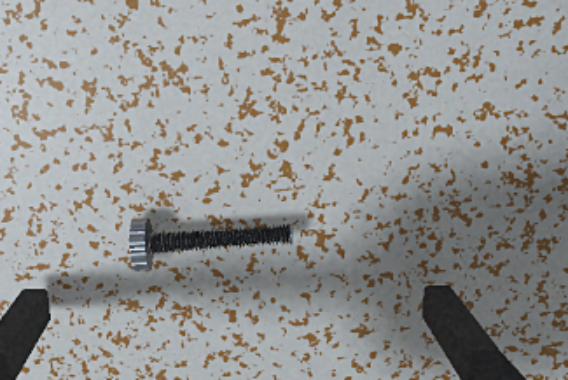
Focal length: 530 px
Is the gripper lined up with the surface at [194, 74] to within 1 in? True or false?
Answer:
false
Would you need to slide right to line up with the bolt at [193, 240]? True or false?
Answer:
false
Along the approach direction, how far is the surface at [194, 74] past the fingertips, in inches? Number only.
Answer:
0.4
